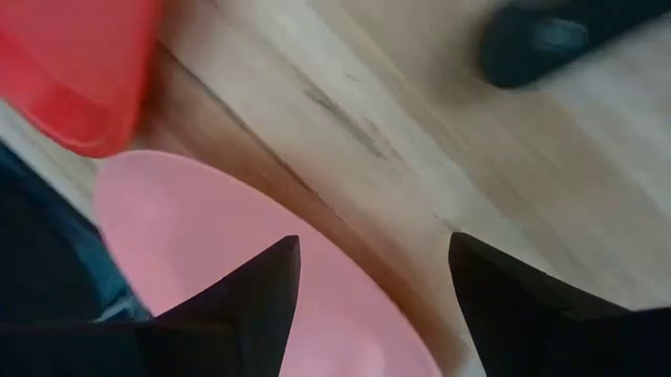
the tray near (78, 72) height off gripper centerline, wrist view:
Up by 0.051 m.
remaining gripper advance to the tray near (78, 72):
0.088 m.
